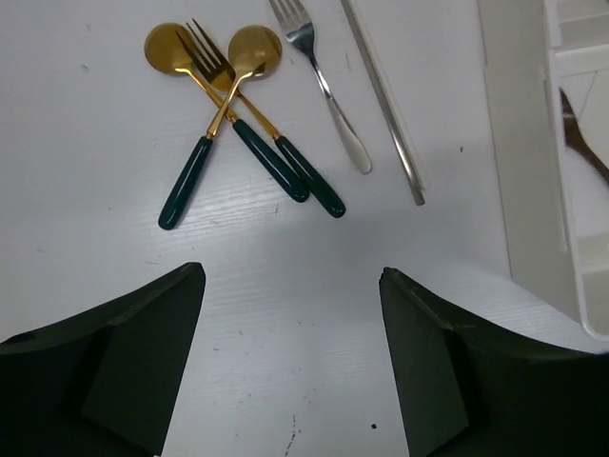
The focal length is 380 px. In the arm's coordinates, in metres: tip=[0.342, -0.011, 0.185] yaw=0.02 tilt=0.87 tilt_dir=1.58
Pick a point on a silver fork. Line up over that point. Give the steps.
Silver fork: pixel (292, 16)
Where the gripper would land: (296, 250)
Error right in the picture: about -0.004 m
Error up in the picture: about 0.187 m
Picture right, in the arm's axes = (cos(yaw), sin(yaw)) = (cos(0.02), sin(0.02)) = (1.000, 0.020)
Picture up, in the arm's axes = (-sin(yaw), cos(yaw)) = (-0.020, 1.000)
Move = error right * picture right + error up * picture up = -0.004 * (1.000, 0.020) + 0.187 * (-0.020, 1.000) = (-0.008, 0.187) m
New position = tip + move = (0.342, -0.011) + (-0.008, 0.187) = (0.334, 0.176) m
Distance to move = sqrt((-0.008)^2 + 0.187^2) = 0.187 m
Lined up before the move (within 0.02 m)? 0.187 >= 0.02, so no
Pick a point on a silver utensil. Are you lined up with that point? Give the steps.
Silver utensil: pixel (402, 149)
Where the gripper would land: (296, 250)
Error right in the picture: about 0.087 m
Error up in the picture: about 0.083 m
Picture right, in the arm's axes = (cos(yaw), sin(yaw)) = (cos(0.02), sin(0.02)) = (1.000, 0.020)
Picture up, in the arm's axes = (-sin(yaw), cos(yaw)) = (-0.020, 1.000)
Move = error right * picture right + error up * picture up = 0.087 * (1.000, 0.020) + 0.083 * (-0.020, 1.000) = (0.085, 0.085) m
New position = tip + move = (0.342, -0.011) + (0.085, 0.085) = (0.427, 0.074) m
Distance to move = sqrt(0.085^2 + 0.085^2) = 0.120 m
Lined up (within 0.02 m)? 0.120 >= 0.02, so no
